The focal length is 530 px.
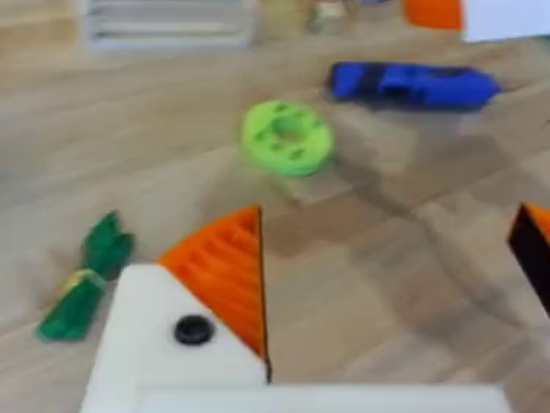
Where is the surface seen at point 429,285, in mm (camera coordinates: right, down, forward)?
(134, 69, 465)

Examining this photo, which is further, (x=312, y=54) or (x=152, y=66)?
(x=312, y=54)

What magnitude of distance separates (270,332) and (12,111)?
0.301 metres

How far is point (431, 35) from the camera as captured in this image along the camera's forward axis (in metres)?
0.731

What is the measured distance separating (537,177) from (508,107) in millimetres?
117

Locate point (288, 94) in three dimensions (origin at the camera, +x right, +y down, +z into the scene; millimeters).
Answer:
(14, -123, 579)

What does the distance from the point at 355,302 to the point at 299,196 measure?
113 mm

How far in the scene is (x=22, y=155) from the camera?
17.53 inches

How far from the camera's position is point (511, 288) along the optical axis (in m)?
0.485

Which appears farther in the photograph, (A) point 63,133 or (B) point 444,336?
(A) point 63,133

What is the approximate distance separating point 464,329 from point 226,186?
23.7 cm

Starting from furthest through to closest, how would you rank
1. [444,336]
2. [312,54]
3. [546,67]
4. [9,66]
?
[546,67]
[312,54]
[9,66]
[444,336]

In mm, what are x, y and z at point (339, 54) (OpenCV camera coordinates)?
(78, -185, 648)

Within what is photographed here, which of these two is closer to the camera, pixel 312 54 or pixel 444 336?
pixel 444 336

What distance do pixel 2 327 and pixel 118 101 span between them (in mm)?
242

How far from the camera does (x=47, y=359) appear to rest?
353 millimetres

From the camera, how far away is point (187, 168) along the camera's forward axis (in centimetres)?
48.1

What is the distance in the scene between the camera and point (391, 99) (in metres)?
0.612

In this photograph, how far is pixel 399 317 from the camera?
1.438 feet

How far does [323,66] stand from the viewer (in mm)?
625

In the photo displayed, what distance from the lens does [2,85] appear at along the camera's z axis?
1.600 feet

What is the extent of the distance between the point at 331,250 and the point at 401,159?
0.153 meters

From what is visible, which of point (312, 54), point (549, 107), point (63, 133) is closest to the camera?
point (63, 133)
